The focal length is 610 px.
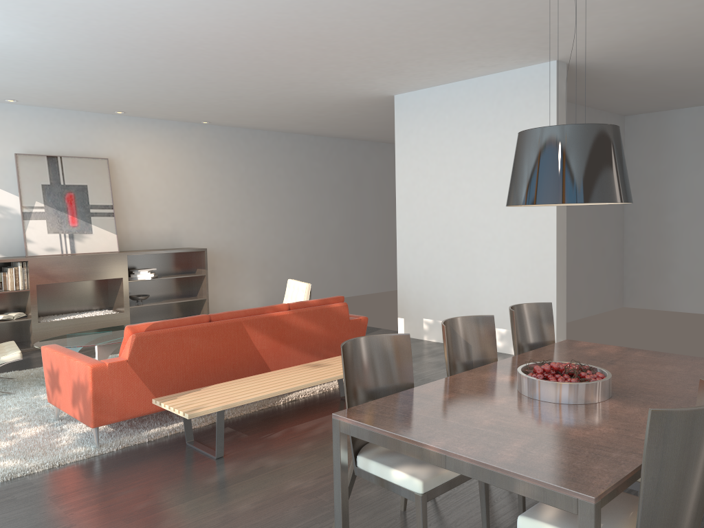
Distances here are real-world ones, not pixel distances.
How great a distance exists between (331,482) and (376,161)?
382 inches

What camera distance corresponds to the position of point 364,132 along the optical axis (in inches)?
441

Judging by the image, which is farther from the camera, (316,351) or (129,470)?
(316,351)

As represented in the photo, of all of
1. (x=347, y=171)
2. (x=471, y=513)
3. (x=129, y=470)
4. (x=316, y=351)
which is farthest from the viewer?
(x=347, y=171)

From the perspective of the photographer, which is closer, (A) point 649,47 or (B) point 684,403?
(B) point 684,403

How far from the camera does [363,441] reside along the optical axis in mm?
2934

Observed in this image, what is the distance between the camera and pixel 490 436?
2343 millimetres

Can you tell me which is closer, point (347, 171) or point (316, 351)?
point (316, 351)

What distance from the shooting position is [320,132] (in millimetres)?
11086

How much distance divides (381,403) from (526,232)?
4.35 m

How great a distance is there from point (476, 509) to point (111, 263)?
647 cm

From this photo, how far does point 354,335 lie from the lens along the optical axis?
5.69m

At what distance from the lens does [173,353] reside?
439cm

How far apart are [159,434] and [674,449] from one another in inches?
141

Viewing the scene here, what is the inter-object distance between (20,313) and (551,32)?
6852mm

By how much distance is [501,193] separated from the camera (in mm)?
6838

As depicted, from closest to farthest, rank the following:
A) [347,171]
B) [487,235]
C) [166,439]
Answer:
[166,439] → [487,235] → [347,171]

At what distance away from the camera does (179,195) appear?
963 centimetres

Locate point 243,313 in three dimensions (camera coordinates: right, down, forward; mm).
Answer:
(-869, 434, 4861)

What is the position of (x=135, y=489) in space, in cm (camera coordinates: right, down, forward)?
(-127, 135, 358)

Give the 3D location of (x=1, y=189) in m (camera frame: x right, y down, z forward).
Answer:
(-4.54, -0.90, 7.89)

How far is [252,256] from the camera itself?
1063 centimetres

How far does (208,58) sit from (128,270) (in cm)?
414
